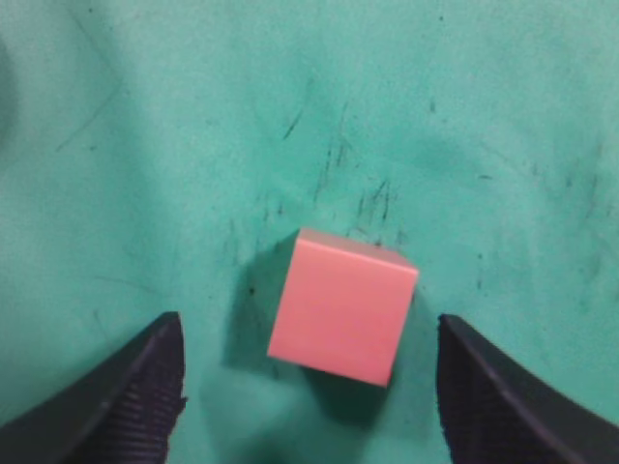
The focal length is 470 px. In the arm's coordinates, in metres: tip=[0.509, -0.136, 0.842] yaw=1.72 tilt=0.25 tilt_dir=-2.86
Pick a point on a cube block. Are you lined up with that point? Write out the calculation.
Cube block: at (342, 306)
Where the gripper would land: (307, 314)
Gap right in the image ≈ 0.009 m
Gap up in the image ≈ 0.003 m
Image right, in the arm's axes = (cos(yaw), sin(yaw)) = (cos(1.72), sin(1.72)) = (-0.149, 0.989)
Image up, in the arm's axes = (-sin(yaw), cos(yaw)) = (-0.989, -0.149)
Move = gap right * image right + gap up * image up = 0.009 * (-0.149, 0.989) + 0.003 * (-0.989, -0.149) = (-0.004, 0.008) m
New position = tip + move = (0.509, -0.136) + (-0.004, 0.008) = (0.505, -0.128) m
Distance to move = sqrt((-0.004)^2 + 0.008^2) = 0.009 m
Lined up (within 0.02 m)? 0.009 < 0.02, so yes
